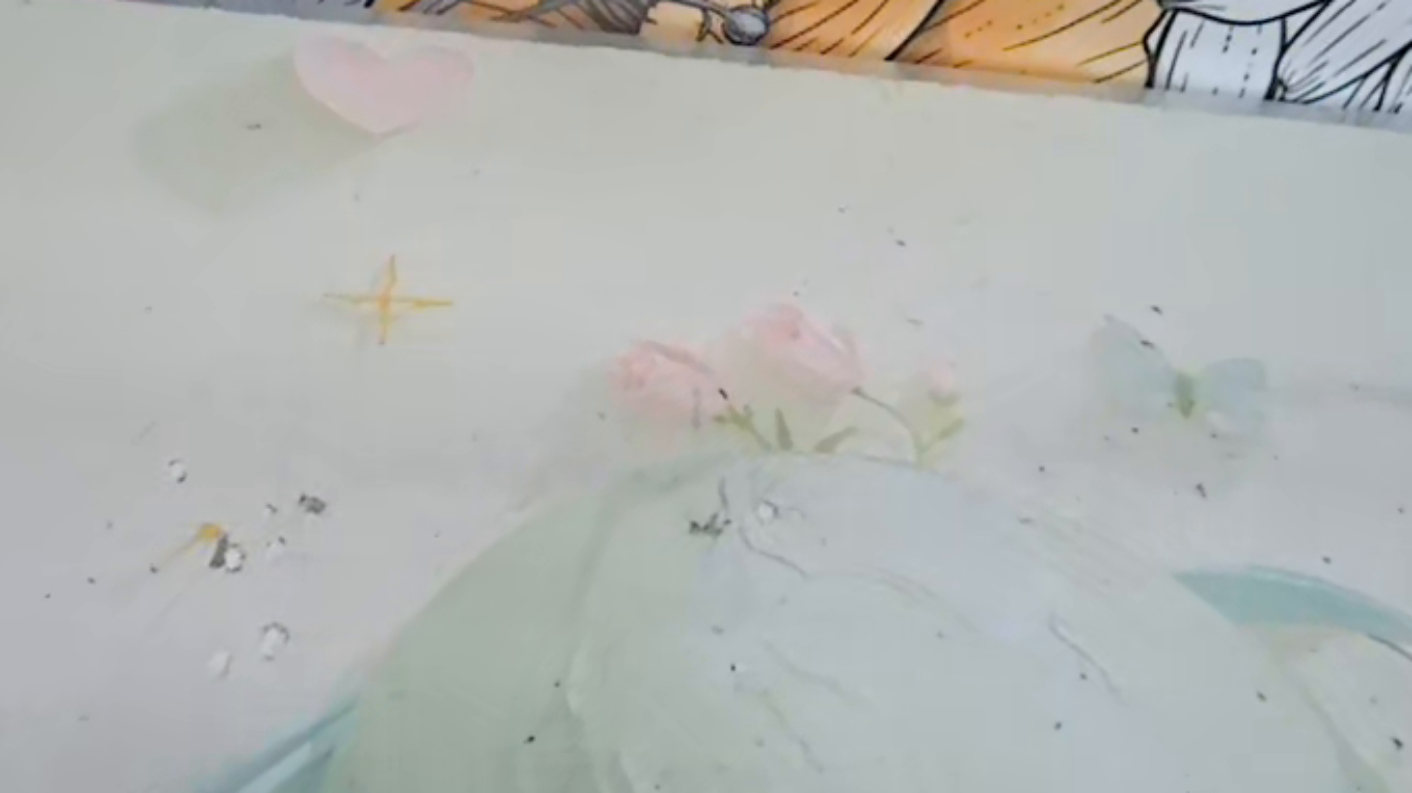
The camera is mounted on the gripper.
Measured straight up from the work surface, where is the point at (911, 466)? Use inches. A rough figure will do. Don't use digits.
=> Zero inches.
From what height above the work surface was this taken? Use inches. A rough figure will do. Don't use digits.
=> Nine inches.
